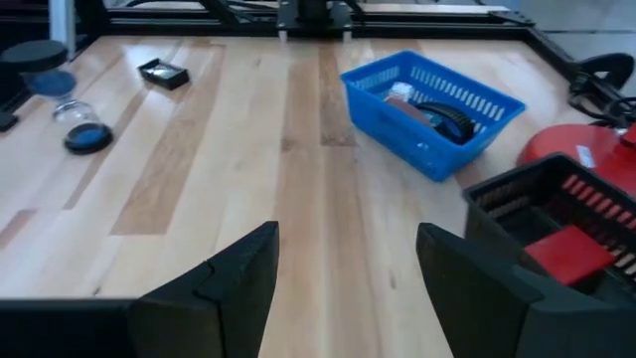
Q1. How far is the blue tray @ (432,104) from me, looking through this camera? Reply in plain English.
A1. The camera depth at the blue tray @ (432,104) is 0.357m.

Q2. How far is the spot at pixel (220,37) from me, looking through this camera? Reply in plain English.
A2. The camera depth at the spot at pixel (220,37) is 0.550m.

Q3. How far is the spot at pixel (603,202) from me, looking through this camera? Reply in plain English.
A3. The camera depth at the spot at pixel (603,202) is 0.244m.

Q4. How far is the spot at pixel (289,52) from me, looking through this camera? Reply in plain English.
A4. The camera depth at the spot at pixel (289,52) is 0.515m.

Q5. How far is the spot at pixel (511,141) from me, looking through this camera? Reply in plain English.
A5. The camera depth at the spot at pixel (511,141) is 0.362m.

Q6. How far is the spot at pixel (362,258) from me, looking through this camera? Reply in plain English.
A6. The camera depth at the spot at pixel (362,258) is 0.254m.

